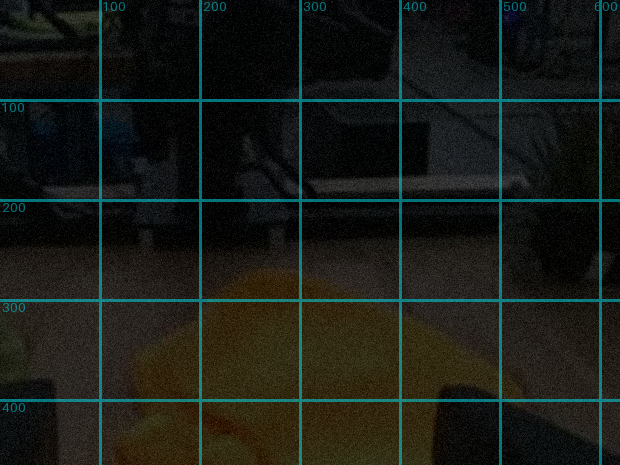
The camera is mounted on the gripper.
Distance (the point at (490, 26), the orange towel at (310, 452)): 5.16 m.
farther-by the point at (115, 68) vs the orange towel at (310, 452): 1.44 m.
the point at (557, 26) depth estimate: 5.40 m.
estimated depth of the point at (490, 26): 5.34 m.
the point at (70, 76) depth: 1.86 m.
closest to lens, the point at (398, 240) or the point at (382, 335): The point at (382, 335).
